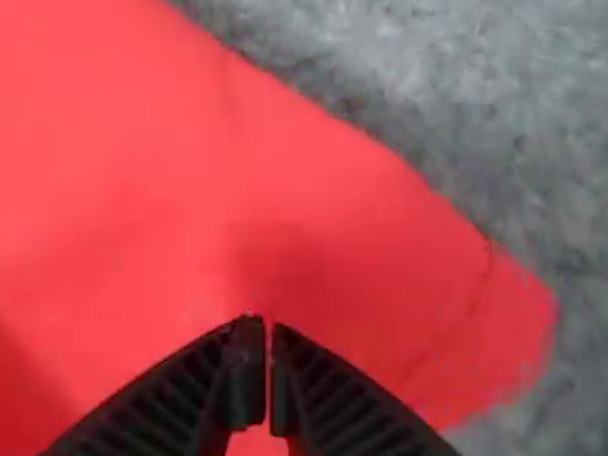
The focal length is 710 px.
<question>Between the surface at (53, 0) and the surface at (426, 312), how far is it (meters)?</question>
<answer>It's about 0.090 m.</answer>
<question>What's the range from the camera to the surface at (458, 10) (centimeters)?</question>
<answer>About 13.7 cm from the camera.</answer>
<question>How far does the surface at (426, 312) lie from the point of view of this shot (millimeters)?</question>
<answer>It's 140 mm away.</answer>
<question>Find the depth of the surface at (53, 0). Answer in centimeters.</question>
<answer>Approximately 12.9 cm.</answer>
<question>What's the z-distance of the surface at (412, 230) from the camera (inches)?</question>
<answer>5.4 in or so.</answer>
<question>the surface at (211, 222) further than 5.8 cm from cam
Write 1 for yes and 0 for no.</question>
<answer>1</answer>
